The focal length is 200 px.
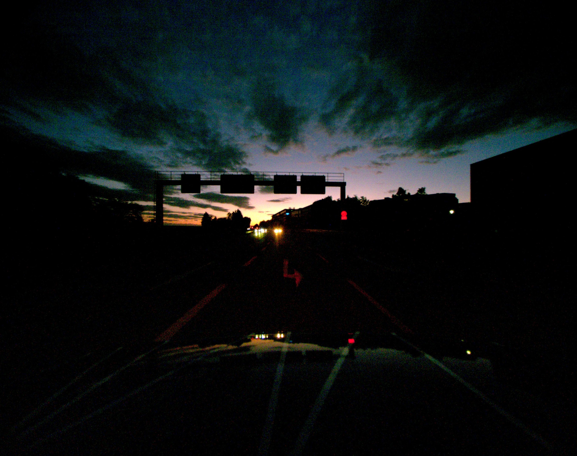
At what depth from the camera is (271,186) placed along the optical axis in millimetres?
23882

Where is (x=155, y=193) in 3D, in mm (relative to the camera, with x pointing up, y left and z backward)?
(4219, 15313, -23037)

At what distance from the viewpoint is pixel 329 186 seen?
79.7 feet

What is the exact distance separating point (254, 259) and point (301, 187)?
15.1 m

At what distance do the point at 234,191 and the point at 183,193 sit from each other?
5.90 m

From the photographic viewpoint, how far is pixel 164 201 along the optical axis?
24.0m

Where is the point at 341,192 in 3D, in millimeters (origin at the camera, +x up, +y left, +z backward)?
(4494, -6158, -23865)

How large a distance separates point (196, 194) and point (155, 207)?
4.57m

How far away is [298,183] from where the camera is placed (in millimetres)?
23930

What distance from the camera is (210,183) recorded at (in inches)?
912

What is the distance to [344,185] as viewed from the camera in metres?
23.8

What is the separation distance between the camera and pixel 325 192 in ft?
81.4

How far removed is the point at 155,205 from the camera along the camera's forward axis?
22812 mm

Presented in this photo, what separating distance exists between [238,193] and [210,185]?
3291mm

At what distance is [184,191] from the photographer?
23.9 meters

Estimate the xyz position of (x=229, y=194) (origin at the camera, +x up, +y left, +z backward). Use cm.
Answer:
(428, 712, -2414)
